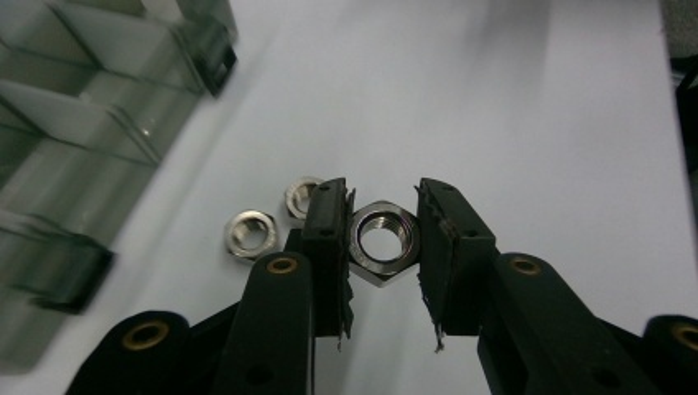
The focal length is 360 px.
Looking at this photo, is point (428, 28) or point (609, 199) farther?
point (428, 28)

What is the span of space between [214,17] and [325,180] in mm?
105

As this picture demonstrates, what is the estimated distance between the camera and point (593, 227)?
0.16 metres

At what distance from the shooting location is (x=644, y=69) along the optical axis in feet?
0.69

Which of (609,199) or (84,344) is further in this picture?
(609,199)

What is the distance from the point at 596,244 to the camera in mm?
160

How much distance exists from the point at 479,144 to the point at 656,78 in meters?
0.12

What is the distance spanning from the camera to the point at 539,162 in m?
0.18

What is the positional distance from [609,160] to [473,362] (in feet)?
0.41

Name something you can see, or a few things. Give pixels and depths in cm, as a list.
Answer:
- nut [382, 241]: 15.8 cm
- box [74, 124]: 15.6 cm

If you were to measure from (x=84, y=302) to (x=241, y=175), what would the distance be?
0.08 meters

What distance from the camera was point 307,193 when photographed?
0.16 metres

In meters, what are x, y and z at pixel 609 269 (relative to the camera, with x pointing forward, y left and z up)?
(0.155, -0.114, -0.031)

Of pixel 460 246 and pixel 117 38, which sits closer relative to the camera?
pixel 460 246

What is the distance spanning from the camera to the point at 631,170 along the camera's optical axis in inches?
7.01

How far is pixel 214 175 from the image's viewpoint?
0.17 metres

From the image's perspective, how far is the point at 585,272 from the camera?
0.15 m

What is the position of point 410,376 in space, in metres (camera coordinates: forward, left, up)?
(0.135, -0.023, -0.068)
